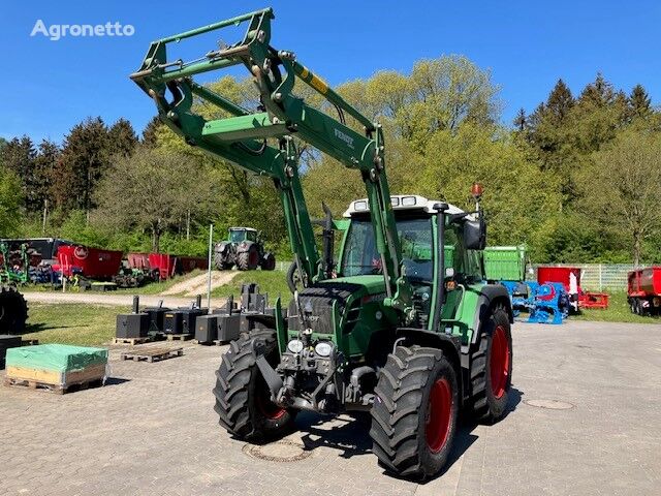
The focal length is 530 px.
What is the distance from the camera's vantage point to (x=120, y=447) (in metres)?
5.37

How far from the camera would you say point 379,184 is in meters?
5.12

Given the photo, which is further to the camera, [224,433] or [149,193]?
[149,193]

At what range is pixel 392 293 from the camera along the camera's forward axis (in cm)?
540

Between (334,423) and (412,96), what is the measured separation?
3781 centimetres

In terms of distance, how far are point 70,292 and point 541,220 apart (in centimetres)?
2616

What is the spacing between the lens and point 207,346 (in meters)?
12.6

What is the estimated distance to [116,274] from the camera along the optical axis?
32.2 metres

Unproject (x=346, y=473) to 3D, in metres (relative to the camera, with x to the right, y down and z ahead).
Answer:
(0.14, 2.02, 4.76)

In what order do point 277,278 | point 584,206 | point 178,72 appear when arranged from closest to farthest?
point 178,72, point 277,278, point 584,206

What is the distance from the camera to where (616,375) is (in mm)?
10211

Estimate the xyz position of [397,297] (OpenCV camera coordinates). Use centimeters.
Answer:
(66, 49, 527)

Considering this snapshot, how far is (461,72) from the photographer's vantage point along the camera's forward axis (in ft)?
128

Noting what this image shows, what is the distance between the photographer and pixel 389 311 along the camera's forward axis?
18.2ft

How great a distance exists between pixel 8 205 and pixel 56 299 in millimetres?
21417

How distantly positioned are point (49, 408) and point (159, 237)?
131 ft

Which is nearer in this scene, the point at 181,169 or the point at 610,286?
the point at 610,286

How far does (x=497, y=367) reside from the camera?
7090 millimetres

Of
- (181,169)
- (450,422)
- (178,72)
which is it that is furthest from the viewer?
(181,169)

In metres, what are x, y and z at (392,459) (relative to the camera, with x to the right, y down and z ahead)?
(0.53, 1.78, 4.48)

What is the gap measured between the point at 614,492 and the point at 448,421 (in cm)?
147

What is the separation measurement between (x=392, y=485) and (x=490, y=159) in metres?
26.0

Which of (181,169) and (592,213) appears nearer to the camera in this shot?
(592,213)
